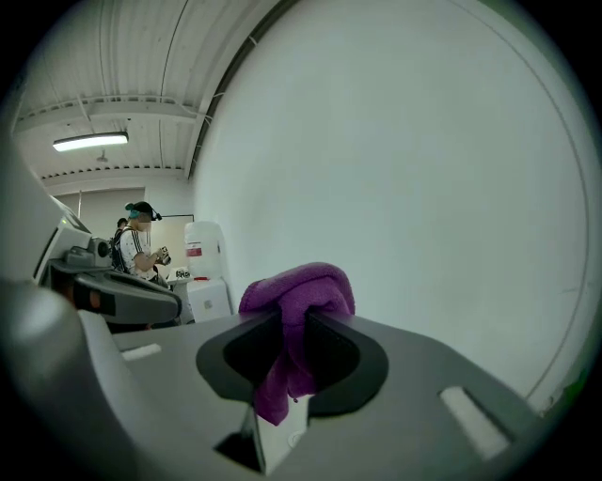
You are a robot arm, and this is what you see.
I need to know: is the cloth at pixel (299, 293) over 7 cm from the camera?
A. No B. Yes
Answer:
B
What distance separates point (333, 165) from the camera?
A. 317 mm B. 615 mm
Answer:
A
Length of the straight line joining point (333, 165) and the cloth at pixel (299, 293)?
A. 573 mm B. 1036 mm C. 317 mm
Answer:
C
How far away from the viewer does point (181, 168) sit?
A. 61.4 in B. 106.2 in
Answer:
B
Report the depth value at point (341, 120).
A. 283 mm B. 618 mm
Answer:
A
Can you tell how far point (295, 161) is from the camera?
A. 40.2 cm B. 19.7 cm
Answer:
A
